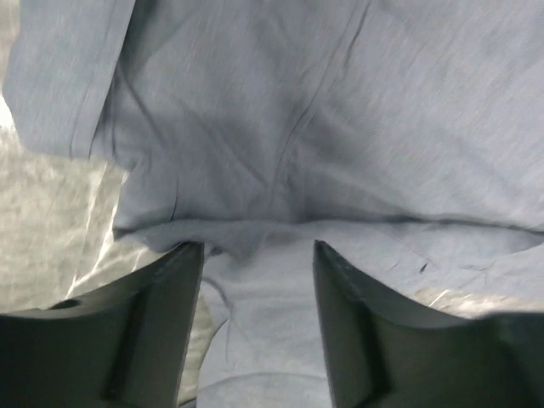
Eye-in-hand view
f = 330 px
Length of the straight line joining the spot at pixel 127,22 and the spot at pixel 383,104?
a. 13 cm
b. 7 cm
a
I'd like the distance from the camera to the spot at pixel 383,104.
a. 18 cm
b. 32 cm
a
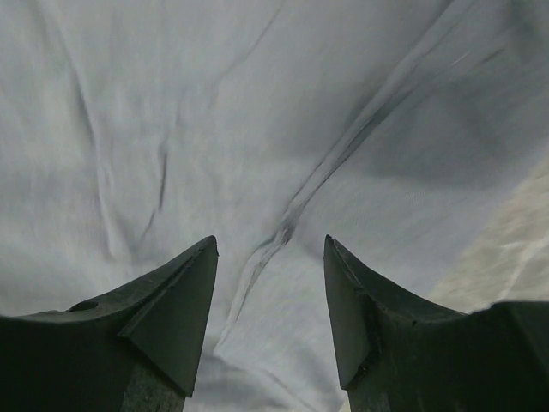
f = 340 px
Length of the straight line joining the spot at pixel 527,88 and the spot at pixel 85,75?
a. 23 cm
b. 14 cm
a
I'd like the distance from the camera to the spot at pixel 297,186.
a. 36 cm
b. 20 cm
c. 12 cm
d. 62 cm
b
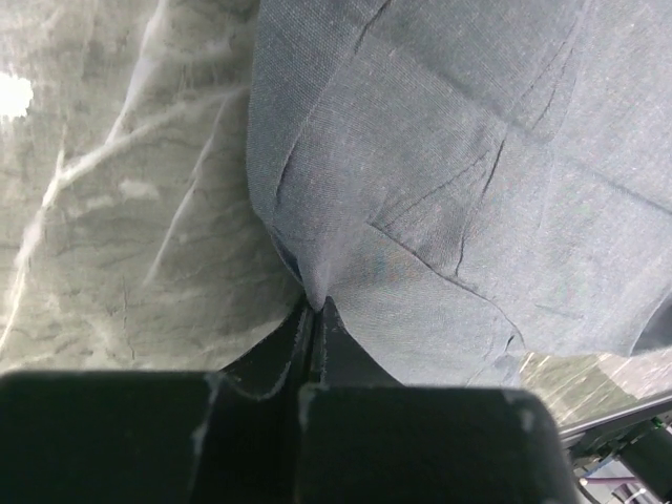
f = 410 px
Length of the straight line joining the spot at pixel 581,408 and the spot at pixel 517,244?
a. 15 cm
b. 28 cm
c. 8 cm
b
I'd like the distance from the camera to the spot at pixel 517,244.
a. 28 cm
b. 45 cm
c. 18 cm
c
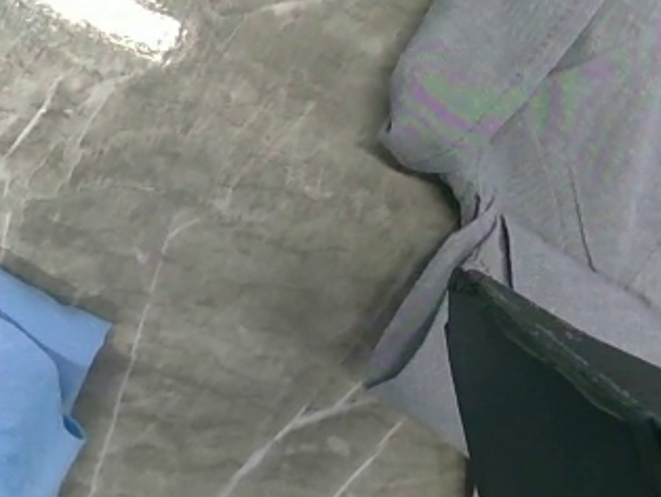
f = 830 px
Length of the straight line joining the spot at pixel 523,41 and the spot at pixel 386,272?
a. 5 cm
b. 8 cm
b
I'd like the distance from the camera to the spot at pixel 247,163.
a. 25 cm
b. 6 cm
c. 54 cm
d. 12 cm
a
